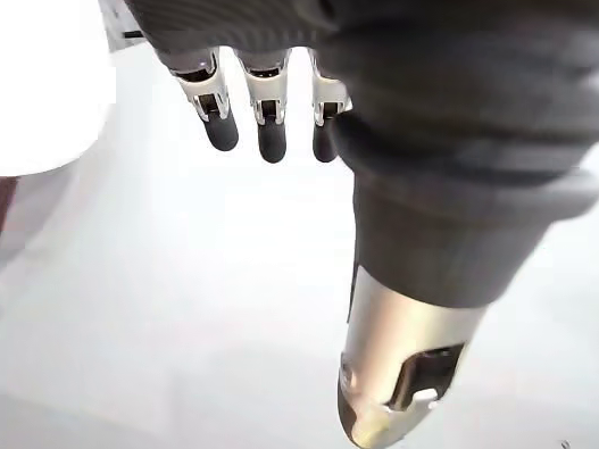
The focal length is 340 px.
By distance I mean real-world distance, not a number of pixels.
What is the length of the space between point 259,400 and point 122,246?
1.220 ft

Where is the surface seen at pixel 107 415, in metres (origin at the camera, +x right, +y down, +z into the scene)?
(-0.253, 0.252, 0.448)

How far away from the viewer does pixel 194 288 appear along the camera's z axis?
1.672 ft

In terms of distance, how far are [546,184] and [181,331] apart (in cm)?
49.3

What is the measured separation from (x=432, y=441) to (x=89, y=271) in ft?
1.895

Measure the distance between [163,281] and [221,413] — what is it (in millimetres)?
224

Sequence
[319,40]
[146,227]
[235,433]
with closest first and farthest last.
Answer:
1. [319,40]
2. [235,433]
3. [146,227]

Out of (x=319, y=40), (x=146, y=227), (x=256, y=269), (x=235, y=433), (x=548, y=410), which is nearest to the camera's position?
(x=319, y=40)

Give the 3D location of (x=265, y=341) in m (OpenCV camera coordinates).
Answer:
(-0.043, 0.150, 0.433)

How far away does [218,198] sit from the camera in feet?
1.953

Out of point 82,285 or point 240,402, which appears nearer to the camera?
point 240,402

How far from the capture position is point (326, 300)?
1.444 ft

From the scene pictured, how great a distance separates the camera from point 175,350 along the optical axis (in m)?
0.463

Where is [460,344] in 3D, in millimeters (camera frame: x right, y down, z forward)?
(39, 29, 82)

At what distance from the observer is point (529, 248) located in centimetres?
6.5

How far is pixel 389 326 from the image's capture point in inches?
3.13

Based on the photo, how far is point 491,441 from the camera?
0.312 m

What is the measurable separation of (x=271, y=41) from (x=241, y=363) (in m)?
0.415

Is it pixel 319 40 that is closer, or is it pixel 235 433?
pixel 319 40

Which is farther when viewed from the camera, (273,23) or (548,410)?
(548,410)

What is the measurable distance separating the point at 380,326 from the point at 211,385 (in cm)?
40.5

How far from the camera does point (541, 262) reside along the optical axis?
38.5 cm

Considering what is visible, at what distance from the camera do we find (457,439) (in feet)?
1.057
